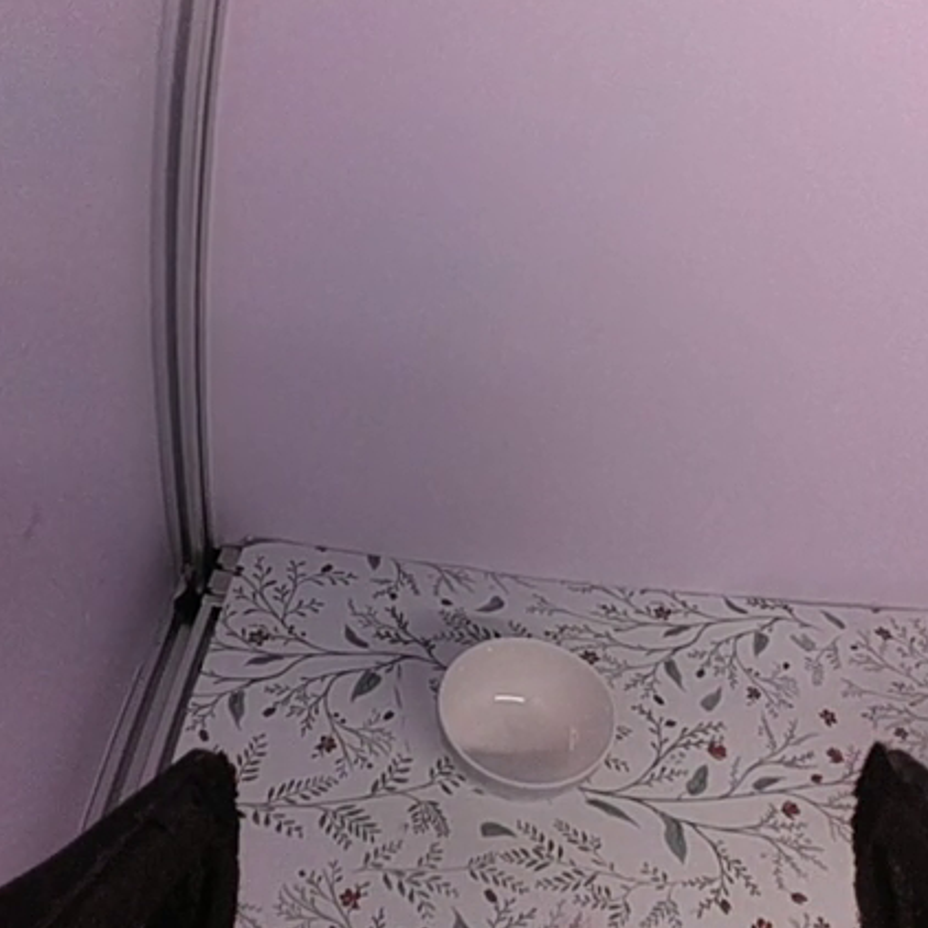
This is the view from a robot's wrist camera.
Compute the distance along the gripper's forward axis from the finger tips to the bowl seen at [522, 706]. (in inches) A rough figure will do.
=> 12 in
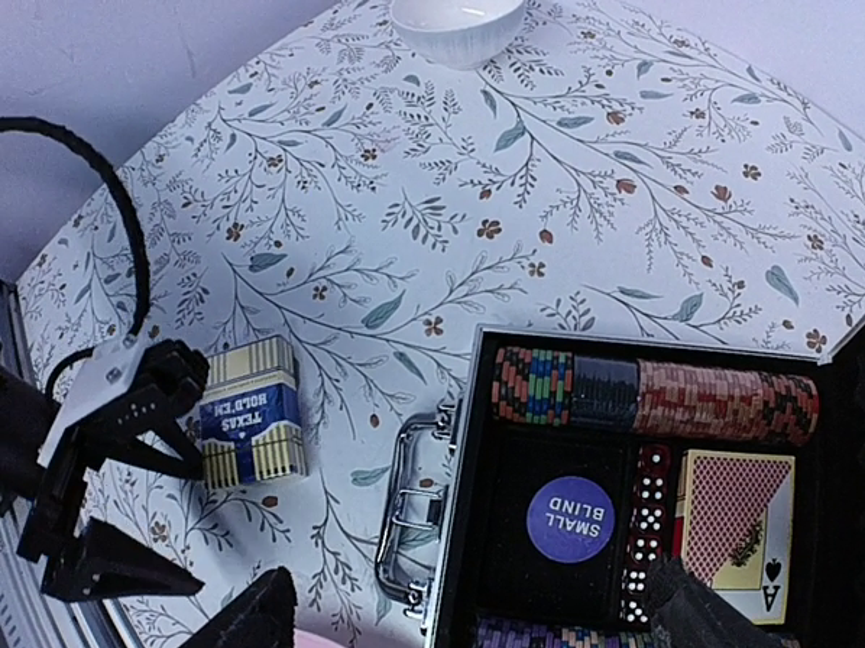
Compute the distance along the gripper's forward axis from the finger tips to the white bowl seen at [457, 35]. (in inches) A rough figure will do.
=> 14 in
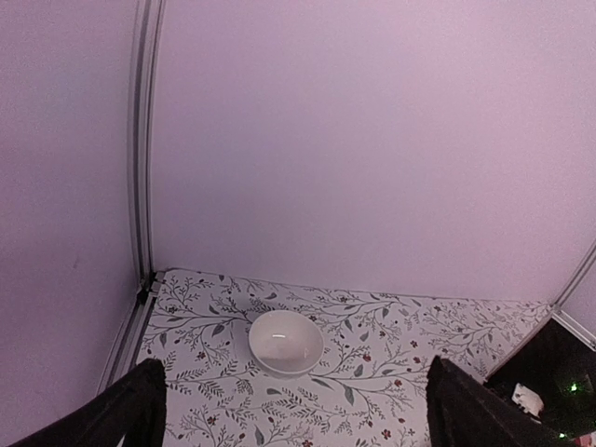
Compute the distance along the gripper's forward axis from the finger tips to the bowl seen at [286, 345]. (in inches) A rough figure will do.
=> 11 in
